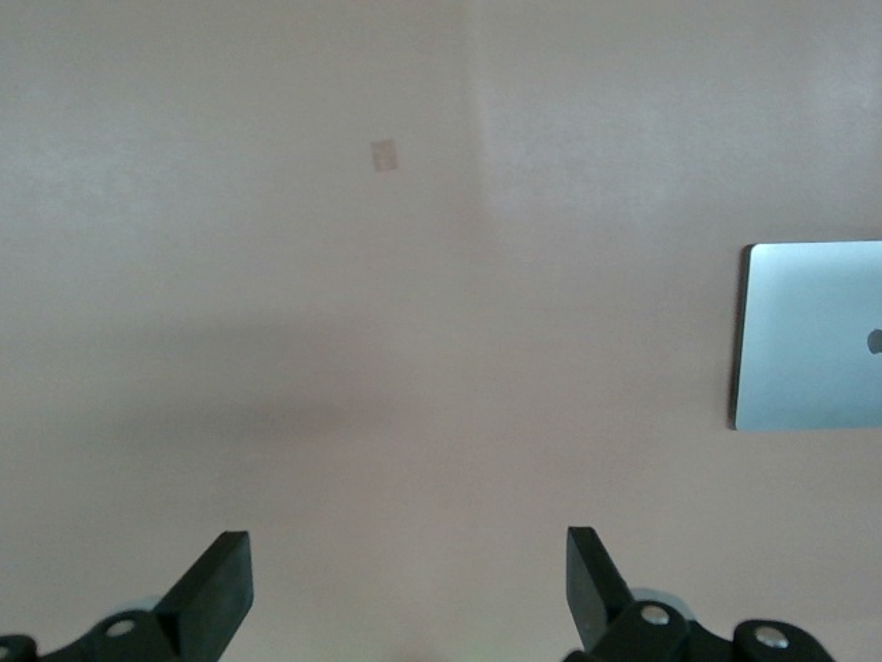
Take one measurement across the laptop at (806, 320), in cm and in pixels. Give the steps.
Actual size ≈ 20.8 cm
Opposite edges: (806, 243), (806, 428)
Apparent size = 428 − 243 = 185 px
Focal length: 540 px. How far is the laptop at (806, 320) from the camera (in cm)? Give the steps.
Distance = focal length × actual size ÷ apparent size = 540 × 20.8 ÷ 185 = 60.7 cm
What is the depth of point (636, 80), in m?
0.527
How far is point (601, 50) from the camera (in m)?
0.521
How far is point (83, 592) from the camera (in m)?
0.633
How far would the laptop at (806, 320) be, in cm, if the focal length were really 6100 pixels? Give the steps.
Distance = focal length × actual size ÷ apparent size = 6100 × 20.8 ÷ 185 = 685.8 cm
